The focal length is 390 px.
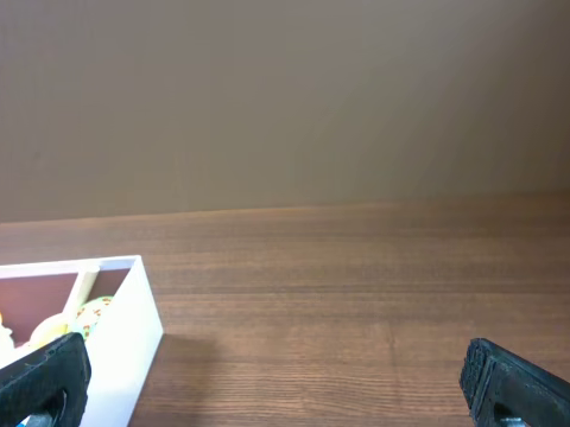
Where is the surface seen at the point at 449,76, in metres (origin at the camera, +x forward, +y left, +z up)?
(0.532, -0.228, 0.190)

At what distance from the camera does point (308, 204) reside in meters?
0.637

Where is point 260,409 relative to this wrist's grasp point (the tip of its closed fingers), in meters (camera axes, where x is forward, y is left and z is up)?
(0.202, 0.018, -0.117)

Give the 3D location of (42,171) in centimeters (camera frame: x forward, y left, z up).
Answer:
(64.1, 40.8, 7.1)

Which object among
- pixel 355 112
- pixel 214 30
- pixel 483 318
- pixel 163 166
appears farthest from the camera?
pixel 163 166

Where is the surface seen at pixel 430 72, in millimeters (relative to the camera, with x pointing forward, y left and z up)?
(532, -202, 195)

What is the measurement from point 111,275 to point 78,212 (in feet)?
1.277

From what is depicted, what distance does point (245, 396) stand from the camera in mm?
309

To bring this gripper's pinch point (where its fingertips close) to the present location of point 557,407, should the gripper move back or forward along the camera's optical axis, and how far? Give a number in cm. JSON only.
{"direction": "back", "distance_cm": 3.1}

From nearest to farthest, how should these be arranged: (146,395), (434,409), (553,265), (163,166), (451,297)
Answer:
(434,409)
(146,395)
(451,297)
(553,265)
(163,166)

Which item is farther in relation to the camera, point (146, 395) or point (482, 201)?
point (482, 201)

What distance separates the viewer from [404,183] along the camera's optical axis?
61.0cm

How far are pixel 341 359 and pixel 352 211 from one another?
0.300 m

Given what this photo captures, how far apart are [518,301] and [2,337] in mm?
492

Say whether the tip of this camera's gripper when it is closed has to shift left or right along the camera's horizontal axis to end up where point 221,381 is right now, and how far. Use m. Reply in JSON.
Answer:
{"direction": "left", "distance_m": 0.053}

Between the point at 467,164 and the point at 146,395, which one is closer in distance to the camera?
the point at 146,395

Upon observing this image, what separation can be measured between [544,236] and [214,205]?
478mm

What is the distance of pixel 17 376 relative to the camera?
0.229 feet

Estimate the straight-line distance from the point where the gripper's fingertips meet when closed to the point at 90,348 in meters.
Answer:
0.206

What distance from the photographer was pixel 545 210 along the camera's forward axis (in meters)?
0.546

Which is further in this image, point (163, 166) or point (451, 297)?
point (163, 166)

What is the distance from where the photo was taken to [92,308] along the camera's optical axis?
1.058 ft

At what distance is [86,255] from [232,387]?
34.4cm

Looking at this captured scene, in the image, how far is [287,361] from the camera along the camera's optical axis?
1.110 feet

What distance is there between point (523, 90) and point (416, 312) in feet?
1.223

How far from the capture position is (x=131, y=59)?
548 mm

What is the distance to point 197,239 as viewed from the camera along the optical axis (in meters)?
0.562
